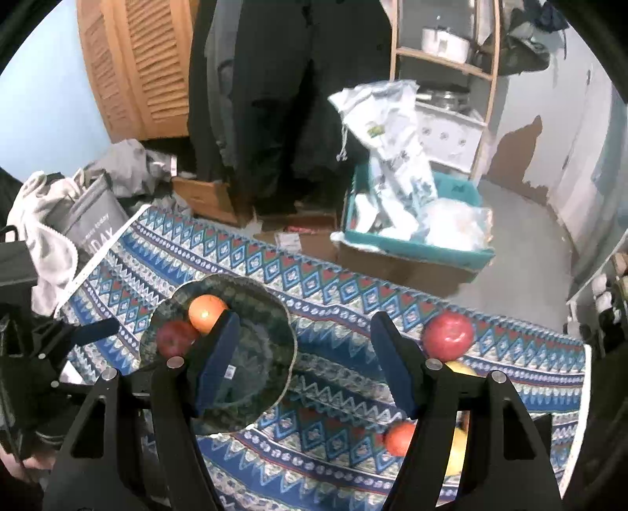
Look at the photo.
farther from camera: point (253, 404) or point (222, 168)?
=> point (222, 168)
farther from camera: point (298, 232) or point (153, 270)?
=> point (298, 232)
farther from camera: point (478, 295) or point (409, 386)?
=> point (478, 295)
